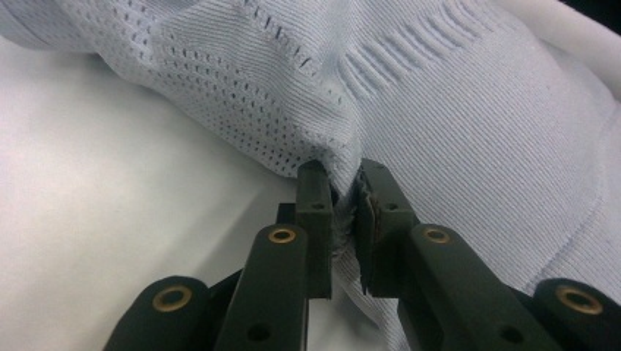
**Question:** Distance of the blue garment located at (476, 108) from the lens (mm)?
**Answer:** Depth: 119 mm.

**Question:** Distance of the spot at (35, 193) from the lens (mm)?
**Answer:** Depth: 121 mm.

**Question:** Distance of the spot at (246, 97) from the lens (mm)?
**Answer:** Depth: 108 mm.

**Question:** Distance of the spot at (300, 108) from the lens (mm)?
**Answer:** Depth: 99 mm.

**Question:** Distance of the spot at (315, 21) from the lens (mm)?
**Answer:** Depth: 102 mm.

